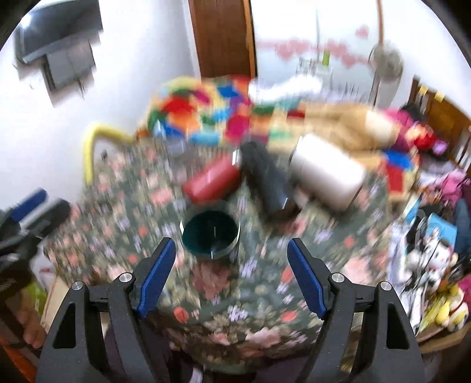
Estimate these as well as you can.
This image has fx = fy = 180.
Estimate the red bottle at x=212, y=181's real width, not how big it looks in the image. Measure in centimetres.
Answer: 6.4 centimeters
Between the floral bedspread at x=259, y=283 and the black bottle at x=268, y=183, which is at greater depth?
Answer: the black bottle
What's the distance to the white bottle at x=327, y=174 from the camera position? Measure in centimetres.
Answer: 26.9 centimeters
